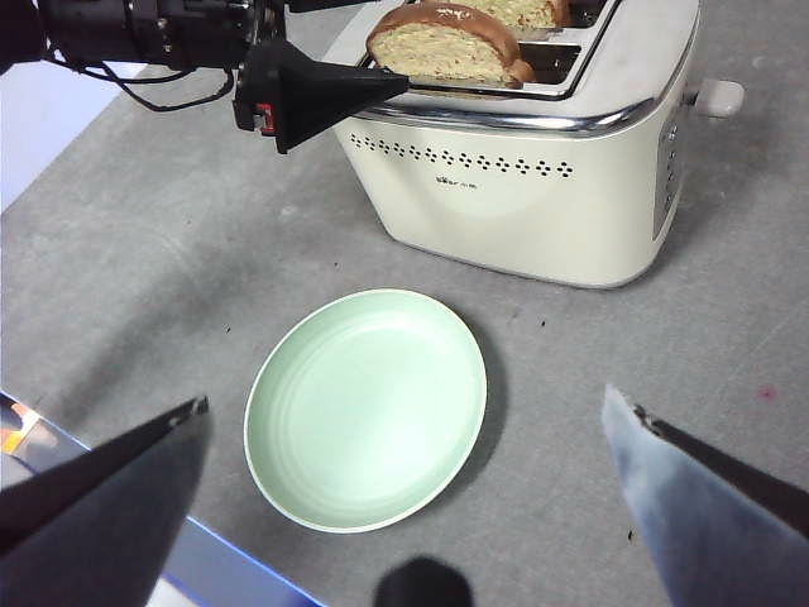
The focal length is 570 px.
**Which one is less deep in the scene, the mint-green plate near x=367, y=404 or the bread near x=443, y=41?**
bread

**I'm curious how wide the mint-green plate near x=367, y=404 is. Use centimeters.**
19.7

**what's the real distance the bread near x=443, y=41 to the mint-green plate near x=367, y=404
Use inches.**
10.7

